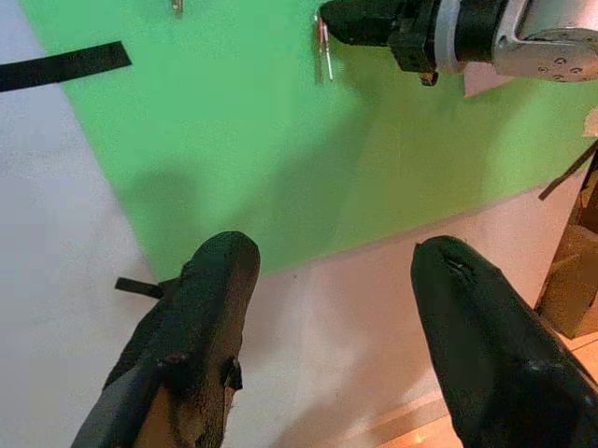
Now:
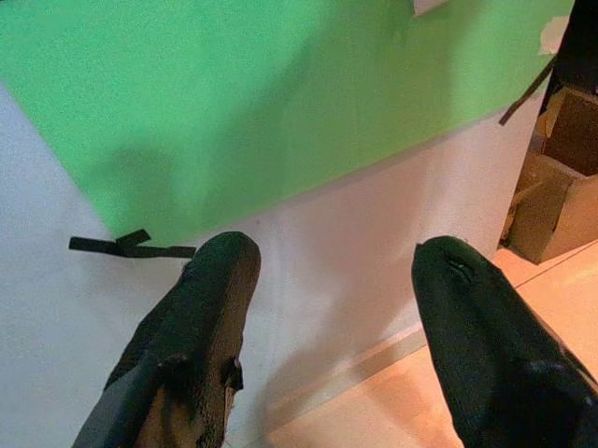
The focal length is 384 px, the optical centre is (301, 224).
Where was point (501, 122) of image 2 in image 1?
[541, 197]
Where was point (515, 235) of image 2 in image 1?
[548, 307]
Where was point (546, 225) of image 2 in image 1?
[582, 299]
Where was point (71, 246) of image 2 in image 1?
[117, 286]
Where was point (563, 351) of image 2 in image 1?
on the gripper
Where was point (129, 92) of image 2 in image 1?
[194, 152]
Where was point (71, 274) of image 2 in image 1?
[113, 312]
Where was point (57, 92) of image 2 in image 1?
[132, 149]
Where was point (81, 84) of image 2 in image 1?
[154, 143]
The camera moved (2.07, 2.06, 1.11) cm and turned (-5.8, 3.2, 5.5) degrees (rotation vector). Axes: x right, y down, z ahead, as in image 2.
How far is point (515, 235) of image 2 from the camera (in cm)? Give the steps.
In image 1: (548, 307)
Lens distortion: small
Corrected for the turn = (548, 307) rotated by (5.8, -3.2, -5.5) degrees = (520, 243)
Shift in y = 243 − 235 = 8 px, too small to triangulate
Depth by eye ≈ 98.5 cm
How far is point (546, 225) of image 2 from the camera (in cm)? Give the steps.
In image 1: (582, 299)
Lens distortion: small
Corrected for the turn = (582, 299) rotated by (5.8, -3.2, -5.5) degrees = (551, 232)
Shift in y = 232 − 225 = 7 px, too small to triangulate
Depth by eye ≈ 89.9 cm
